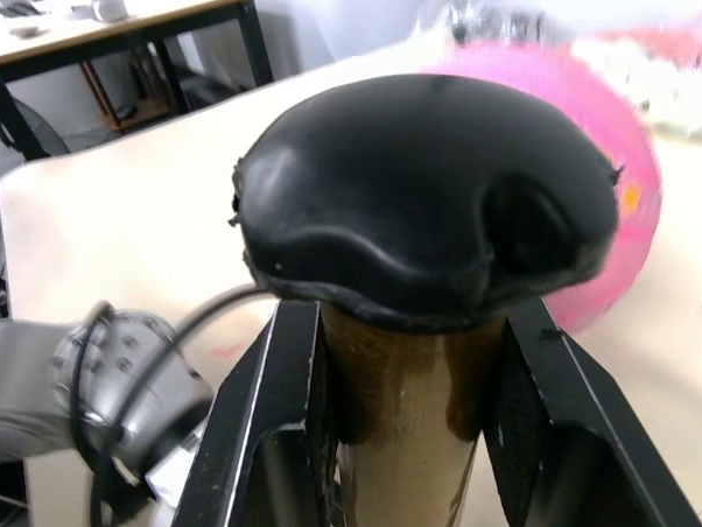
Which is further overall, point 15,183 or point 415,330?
point 15,183

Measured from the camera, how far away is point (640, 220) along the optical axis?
7.91 inches

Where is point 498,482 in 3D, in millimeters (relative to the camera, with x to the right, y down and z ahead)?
(24, 36, 74)

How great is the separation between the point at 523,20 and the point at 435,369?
0.709m

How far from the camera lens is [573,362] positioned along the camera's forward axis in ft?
0.212

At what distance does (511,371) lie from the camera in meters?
0.067

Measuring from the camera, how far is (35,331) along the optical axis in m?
0.224

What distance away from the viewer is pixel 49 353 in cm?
21.7

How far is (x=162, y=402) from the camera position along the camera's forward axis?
0.200 m

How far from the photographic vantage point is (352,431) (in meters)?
0.076

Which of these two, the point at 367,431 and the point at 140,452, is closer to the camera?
the point at 367,431

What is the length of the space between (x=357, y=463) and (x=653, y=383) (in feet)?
0.775

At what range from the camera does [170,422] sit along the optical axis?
196 millimetres

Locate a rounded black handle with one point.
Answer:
[428,209]

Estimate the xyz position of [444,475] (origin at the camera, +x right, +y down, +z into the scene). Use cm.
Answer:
(1.7, 3.8, 8.0)

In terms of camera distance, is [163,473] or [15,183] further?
[15,183]

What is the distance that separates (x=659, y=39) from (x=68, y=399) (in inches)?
26.09

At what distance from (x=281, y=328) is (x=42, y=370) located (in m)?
0.201
